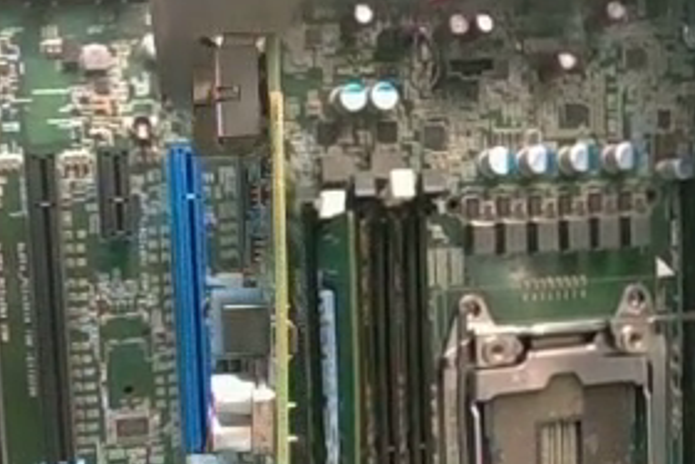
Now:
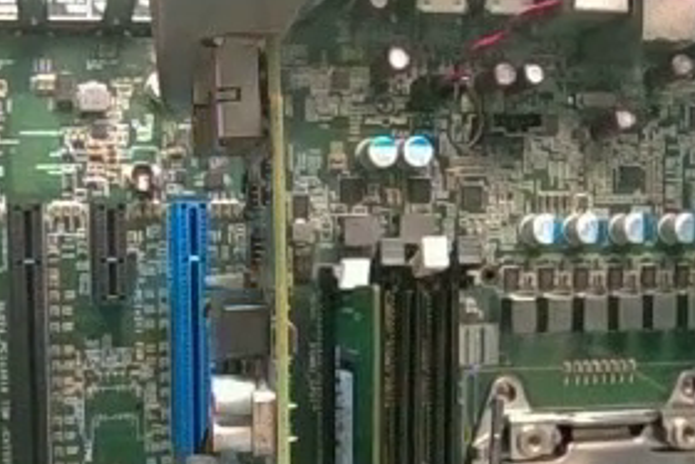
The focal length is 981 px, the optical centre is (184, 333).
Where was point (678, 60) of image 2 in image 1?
[613, 6]
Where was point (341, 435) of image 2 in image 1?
[326, 349]
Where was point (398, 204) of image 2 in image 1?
[369, 144]
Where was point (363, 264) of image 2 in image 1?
[339, 194]
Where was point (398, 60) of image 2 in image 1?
[363, 16]
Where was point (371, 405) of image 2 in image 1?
[350, 322]
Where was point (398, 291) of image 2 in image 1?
[371, 220]
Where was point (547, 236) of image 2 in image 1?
[502, 168]
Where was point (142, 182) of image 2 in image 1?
[142, 131]
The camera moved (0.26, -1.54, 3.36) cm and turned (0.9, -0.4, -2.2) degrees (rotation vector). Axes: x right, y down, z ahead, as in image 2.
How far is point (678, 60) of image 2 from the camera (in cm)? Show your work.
In image 1: (613, 6)
Lens distortion: small
Corrected for the turn = (613, 6) rotated by (-0.9, 0.4, 2.2) degrees = (631, 39)
Shift in x = 631 − 678 = -47 px
Pixels from centre = 631 − 184 = 447 px
Depth = (focal length × move right − pixels from centre × move ahead) ÷ shift = (981 × 0.26 − 447 × 3.36) ÷ (-47) = (255.06 − 1501.92) ÷ (-47) = -1246.86 ÷ (-47) = 26.5 cm
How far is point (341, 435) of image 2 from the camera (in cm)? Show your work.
In image 1: (326, 349)
Lens distortion: small
Corrected for the turn = (326, 349) rotated by (-0.9, 0.4, 2.2) degrees = (332, 370)
Shift in y = 370 − 435 = -65 px
Pixels from centre = 370 − 333 = 37 px
Depth = (focal length × move down − pixels from centre × move ahead) ÷ shift = (981 × (-1.54) − 37 × 3.36) ÷ (-65) = (-1510.74 − 124.32) ÷ (-65) = -1635.06 ÷ (-65) = 25.2 cm
